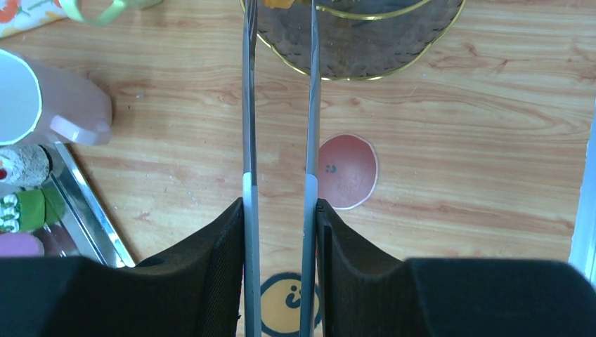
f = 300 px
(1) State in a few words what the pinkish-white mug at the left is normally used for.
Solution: Holding drinks
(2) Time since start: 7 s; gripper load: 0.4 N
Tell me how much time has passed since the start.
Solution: 7 s
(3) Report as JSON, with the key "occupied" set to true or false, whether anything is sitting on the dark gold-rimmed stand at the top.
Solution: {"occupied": true}
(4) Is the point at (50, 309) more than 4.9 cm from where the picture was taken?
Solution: no
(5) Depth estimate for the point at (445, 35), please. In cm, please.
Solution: The camera is 33.6 cm from the point at (445, 35).
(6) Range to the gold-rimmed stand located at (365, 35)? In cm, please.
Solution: Maybe 33.6 cm.
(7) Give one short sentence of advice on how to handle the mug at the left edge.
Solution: Grip it gently by the handle or the sides so it doesn't slip or get knocked over.
